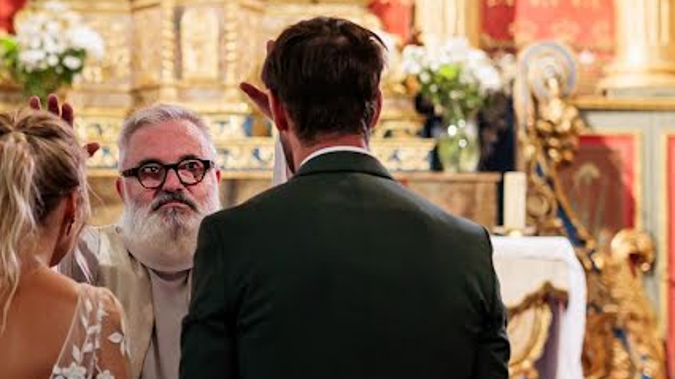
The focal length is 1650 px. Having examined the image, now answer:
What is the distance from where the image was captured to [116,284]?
2957mm

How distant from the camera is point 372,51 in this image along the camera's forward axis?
220cm

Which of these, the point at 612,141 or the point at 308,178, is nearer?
the point at 308,178

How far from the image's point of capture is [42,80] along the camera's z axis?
291 inches

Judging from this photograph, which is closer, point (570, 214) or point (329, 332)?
point (329, 332)

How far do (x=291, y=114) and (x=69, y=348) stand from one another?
48 cm

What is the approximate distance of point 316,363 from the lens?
6.89 ft

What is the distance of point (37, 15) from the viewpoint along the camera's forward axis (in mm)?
7545

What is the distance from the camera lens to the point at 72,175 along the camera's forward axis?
243 centimetres

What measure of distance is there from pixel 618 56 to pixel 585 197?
889mm

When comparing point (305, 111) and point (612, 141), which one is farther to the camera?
point (612, 141)

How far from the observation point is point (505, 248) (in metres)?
5.89

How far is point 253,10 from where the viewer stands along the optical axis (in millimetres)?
7909

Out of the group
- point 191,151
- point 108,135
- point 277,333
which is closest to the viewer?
point 277,333

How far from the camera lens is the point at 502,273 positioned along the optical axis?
581 centimetres

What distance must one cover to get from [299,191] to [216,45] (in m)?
5.63

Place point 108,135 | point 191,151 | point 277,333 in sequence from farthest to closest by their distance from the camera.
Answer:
point 108,135 > point 191,151 > point 277,333

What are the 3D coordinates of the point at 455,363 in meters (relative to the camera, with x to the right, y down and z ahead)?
(0.15, 0.23, 2.16)

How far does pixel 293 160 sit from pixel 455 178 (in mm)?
5288

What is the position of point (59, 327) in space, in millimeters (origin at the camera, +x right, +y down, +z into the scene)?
(-401, 200, 2364)

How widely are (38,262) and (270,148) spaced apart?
5.16m

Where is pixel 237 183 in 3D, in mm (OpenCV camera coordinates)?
(-455, -29, 7513)

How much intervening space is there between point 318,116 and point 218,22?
562 cm
